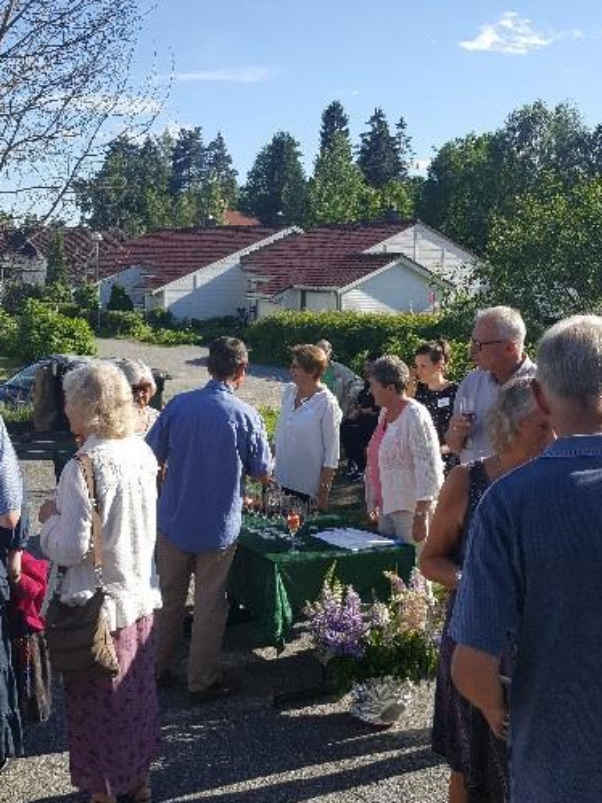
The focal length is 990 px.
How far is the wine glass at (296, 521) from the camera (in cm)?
584.6
